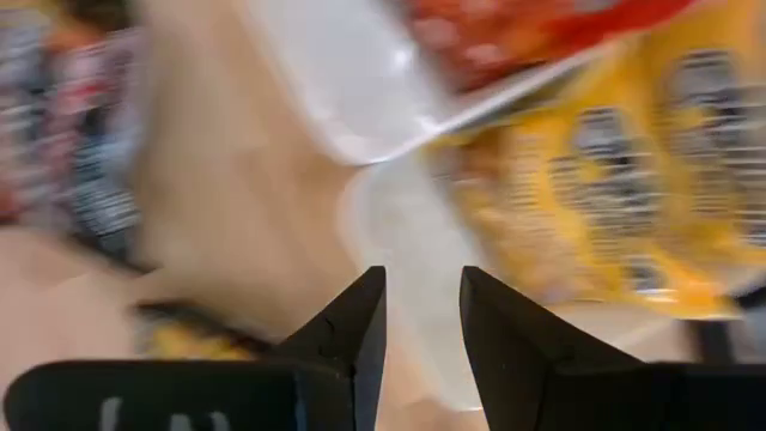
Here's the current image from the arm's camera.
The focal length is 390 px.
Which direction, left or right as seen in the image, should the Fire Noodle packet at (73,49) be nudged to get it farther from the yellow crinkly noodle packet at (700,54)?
left
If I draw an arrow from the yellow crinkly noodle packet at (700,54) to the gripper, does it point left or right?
left
